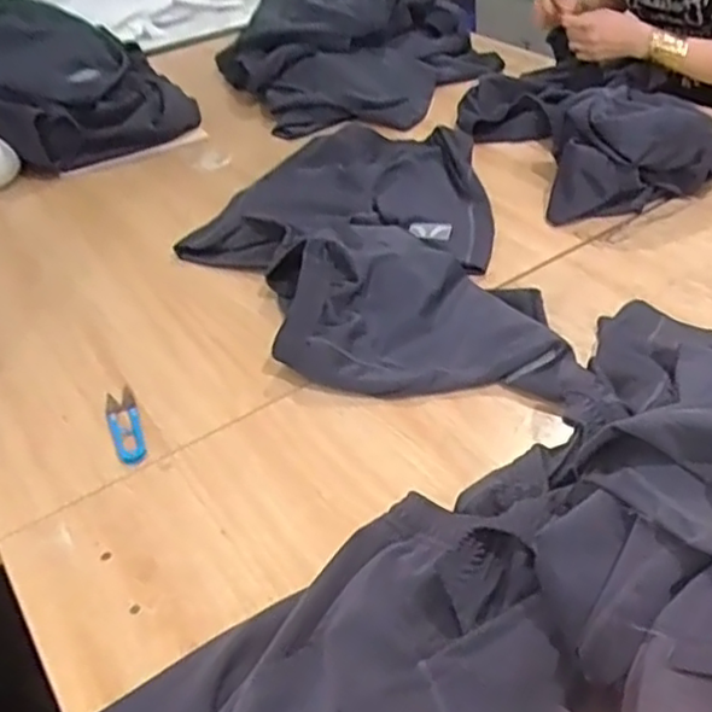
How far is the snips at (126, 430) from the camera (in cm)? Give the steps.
Edge pixels: (109, 393), (129, 466)
True size ≈ 7.7 cm
Apparent size = √((129 − 109)² + (466 − 393)²) = 76 px
Focal length ≈ 780 px
Distance = focal length × true size / apparent size = 780 × 7.7 / 76 = 79.0 cm
